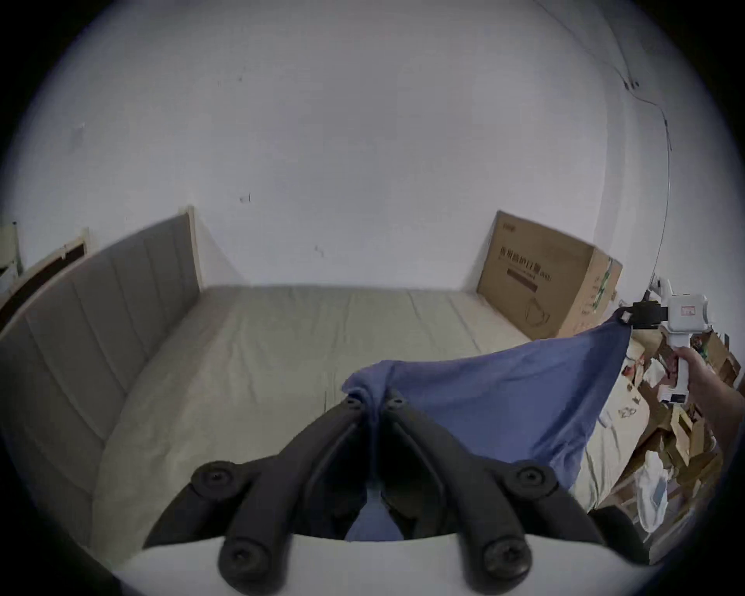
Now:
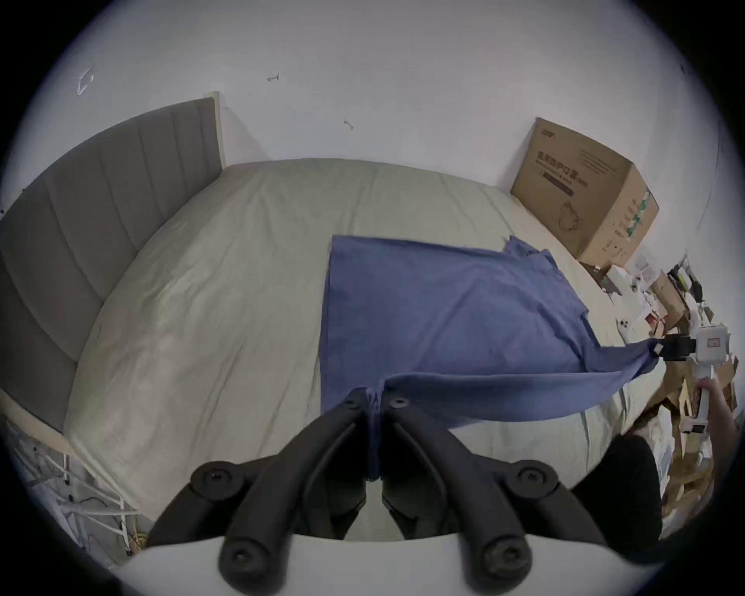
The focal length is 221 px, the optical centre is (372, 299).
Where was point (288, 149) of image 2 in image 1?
[262, 274]
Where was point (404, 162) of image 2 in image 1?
[373, 282]
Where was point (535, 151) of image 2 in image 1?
[497, 247]
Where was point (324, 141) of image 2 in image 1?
[296, 267]
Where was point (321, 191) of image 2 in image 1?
[298, 340]
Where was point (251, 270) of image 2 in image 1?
[247, 445]
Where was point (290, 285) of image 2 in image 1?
hidden
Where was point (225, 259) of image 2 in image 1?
[220, 428]
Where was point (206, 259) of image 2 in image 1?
[201, 425]
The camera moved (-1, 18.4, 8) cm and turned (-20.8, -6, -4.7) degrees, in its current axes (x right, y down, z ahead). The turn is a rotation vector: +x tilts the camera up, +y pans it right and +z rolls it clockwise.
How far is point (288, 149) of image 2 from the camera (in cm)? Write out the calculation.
Same point in image 1: (262, 274)
Lens distortion: too large to triangulate
Estimated depth ≈ 80.1 cm
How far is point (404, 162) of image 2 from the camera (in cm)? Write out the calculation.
Same point in image 1: (373, 282)
Lens distortion: too large to triangulate
Estimated depth ≈ 90.8 cm
